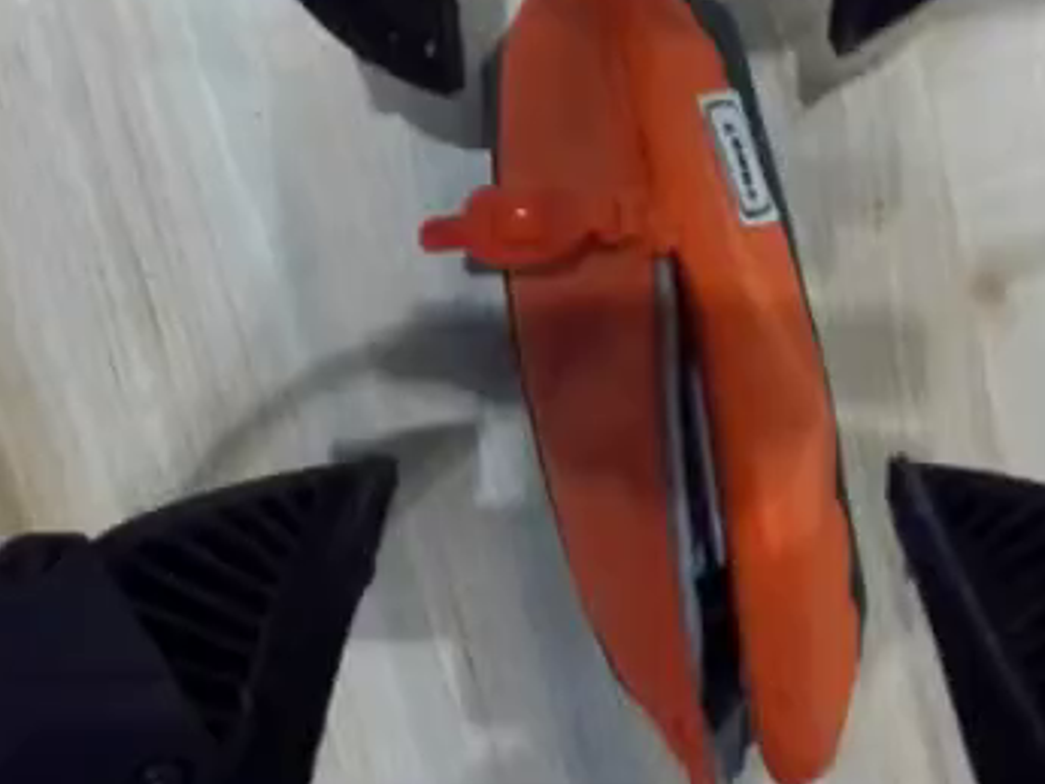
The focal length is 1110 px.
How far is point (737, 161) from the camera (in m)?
0.296
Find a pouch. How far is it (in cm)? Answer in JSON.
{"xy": [664, 404], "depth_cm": 25.3}
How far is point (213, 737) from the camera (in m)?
0.117
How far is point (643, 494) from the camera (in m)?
0.267
